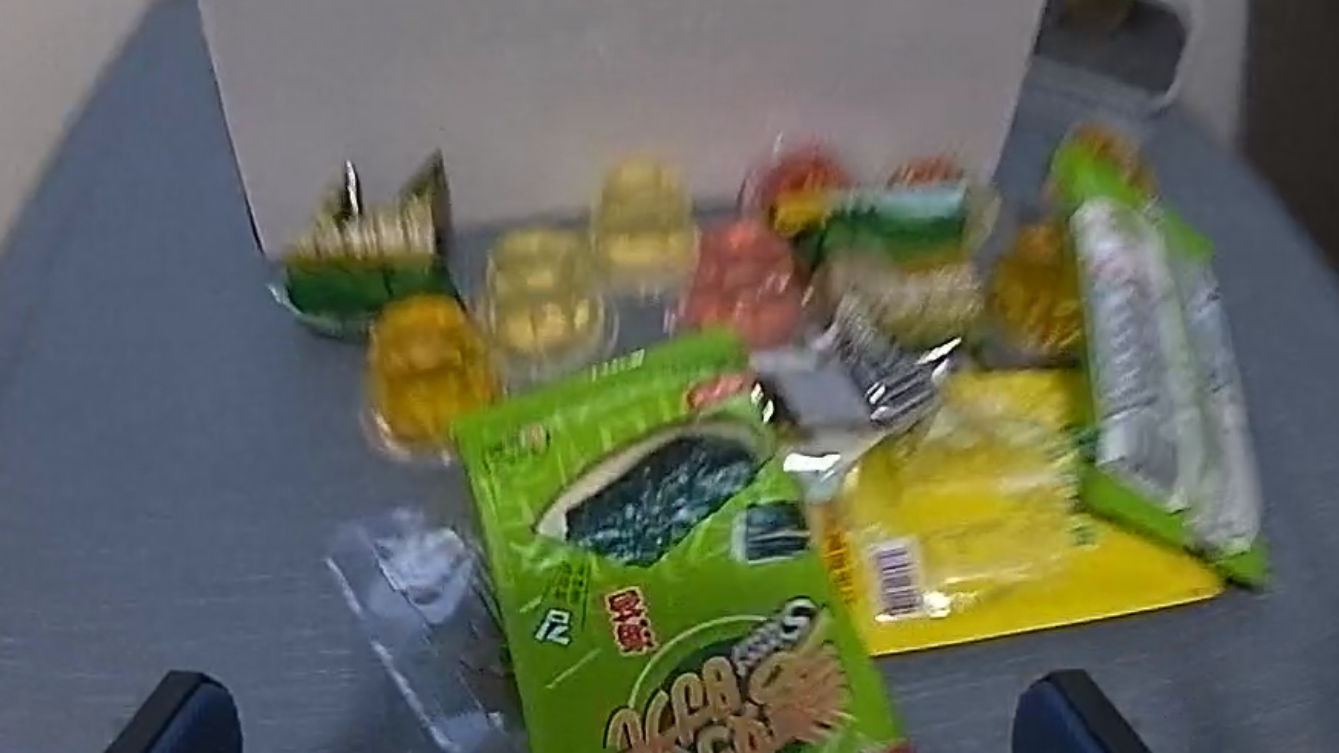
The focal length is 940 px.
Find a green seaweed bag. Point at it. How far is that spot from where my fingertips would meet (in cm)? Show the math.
Where the fingertips would meet: pixel (631, 651), depth ≈ 13.1 cm
Green seaweed bag: pixel (700, 660), depth ≈ 18.6 cm
Forward = object depth - fingertip depth = 18.6 - 13.1 = 5.5 cm
Right of the fingertips ≈ 1.4 cm
Down from the fingertips ≈ 1.7 cm
Total distance = √(forward² + right² + down²) = √(5.5² + 1.4² + 1.7²) = 5.9 cm
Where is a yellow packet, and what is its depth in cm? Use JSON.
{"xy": [1003, 528], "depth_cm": 22.5}
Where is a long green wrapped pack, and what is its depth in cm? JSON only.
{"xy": [1157, 372], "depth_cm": 23.6}
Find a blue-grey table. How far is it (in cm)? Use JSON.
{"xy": [69, 570], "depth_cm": 22.6}
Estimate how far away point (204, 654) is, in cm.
21.3
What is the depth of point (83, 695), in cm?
20.2
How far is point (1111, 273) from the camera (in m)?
0.26
